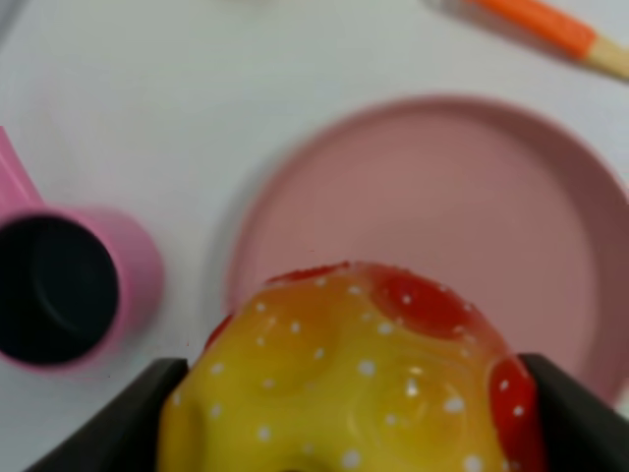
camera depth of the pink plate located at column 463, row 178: 28 cm
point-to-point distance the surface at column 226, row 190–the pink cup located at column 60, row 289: 10 cm
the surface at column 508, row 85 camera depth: 28 cm
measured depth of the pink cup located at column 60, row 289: 30 cm
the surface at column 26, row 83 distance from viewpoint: 30 cm
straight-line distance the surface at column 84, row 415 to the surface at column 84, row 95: 16 cm
